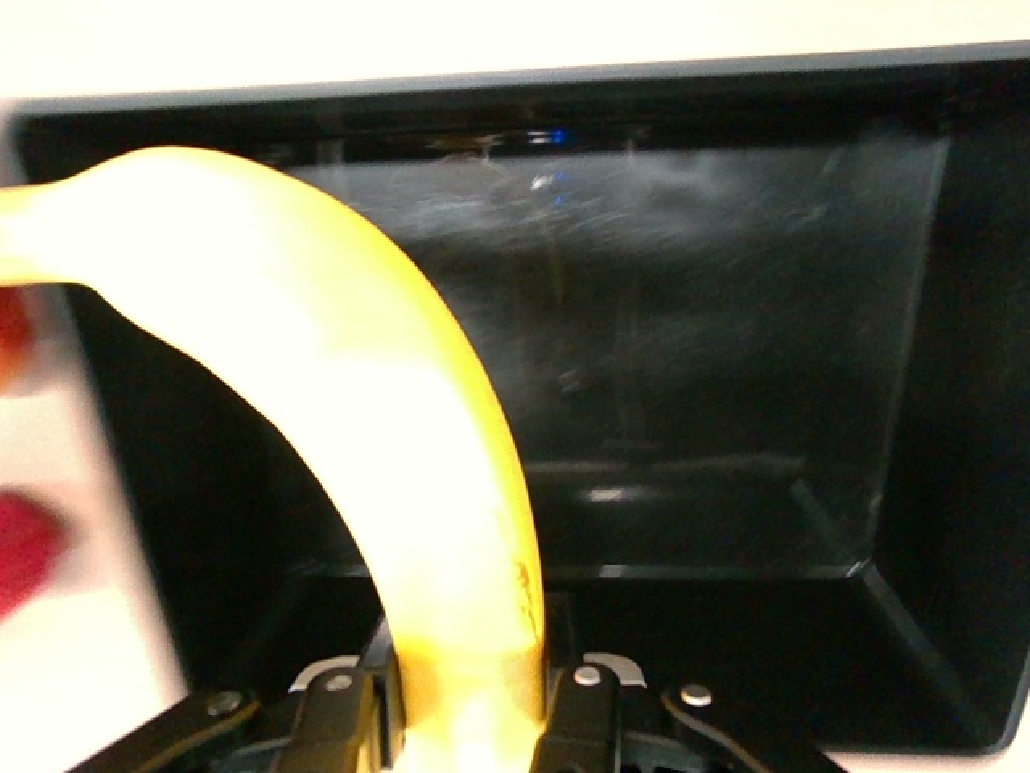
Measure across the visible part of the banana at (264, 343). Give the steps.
Physical size ≈ 12.1 cm
Edges: (112, 160), (543, 679)
Size in the image = √((543 − 112)² + (679 − 160)²) = 675 px
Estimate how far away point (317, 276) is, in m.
0.099
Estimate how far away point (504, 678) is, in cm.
12.1
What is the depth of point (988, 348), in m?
0.227
